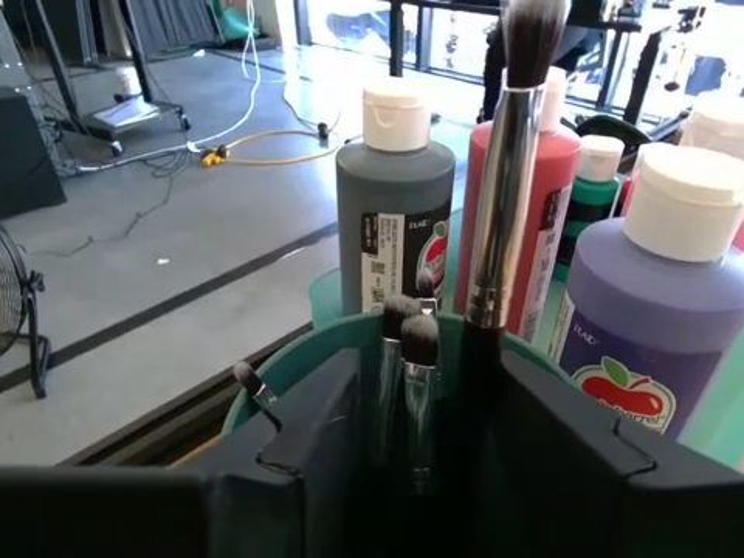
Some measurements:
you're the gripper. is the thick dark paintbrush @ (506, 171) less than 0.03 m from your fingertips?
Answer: nope
